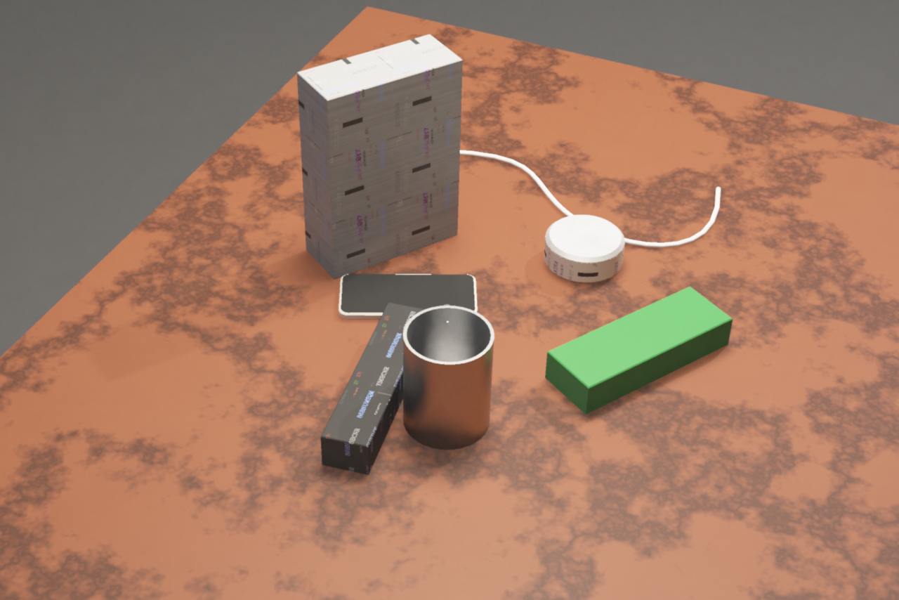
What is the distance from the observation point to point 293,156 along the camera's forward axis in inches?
67.39

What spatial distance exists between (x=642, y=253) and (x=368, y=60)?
37.1cm

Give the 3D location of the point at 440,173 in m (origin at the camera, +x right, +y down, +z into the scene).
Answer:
(-0.010, -0.134, 1.526)

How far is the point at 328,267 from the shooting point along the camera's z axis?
152.8cm

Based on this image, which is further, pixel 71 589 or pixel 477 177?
pixel 477 177

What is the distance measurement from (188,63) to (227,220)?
1.75m

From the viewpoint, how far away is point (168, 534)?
4.075 feet

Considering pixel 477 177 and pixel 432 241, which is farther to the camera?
pixel 477 177

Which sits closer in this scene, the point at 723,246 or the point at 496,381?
the point at 496,381

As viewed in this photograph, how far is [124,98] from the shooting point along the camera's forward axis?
3.14m

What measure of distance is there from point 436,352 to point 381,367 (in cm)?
5.5

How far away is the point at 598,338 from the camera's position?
1.40 metres

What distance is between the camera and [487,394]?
1.32 m

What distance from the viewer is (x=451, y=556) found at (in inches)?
48.38

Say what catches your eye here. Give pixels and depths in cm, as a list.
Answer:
- mug (447,388): 128.2 cm

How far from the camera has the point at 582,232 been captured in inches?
60.72

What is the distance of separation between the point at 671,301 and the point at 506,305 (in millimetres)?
172

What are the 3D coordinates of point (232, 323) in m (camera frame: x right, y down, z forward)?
(-0.222, 0.024, 1.466)
